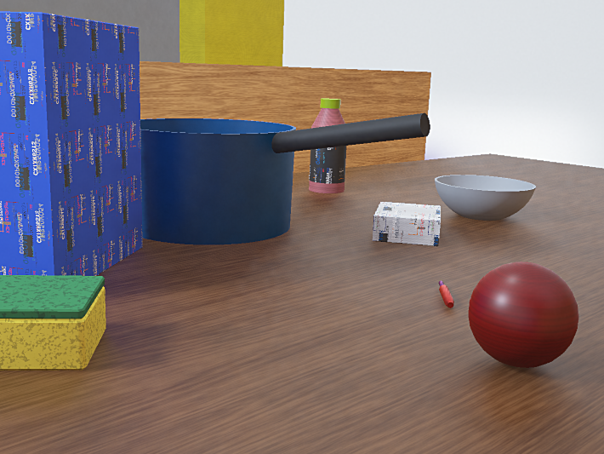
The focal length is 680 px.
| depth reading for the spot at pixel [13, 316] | 39.5 cm |
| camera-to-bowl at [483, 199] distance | 83.7 cm |
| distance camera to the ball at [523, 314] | 40.4 cm |
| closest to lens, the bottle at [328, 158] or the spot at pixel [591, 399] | The spot at pixel [591, 399] |
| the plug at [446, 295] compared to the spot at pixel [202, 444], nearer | The spot at pixel [202, 444] |
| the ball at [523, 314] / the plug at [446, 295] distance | 14.8 cm |
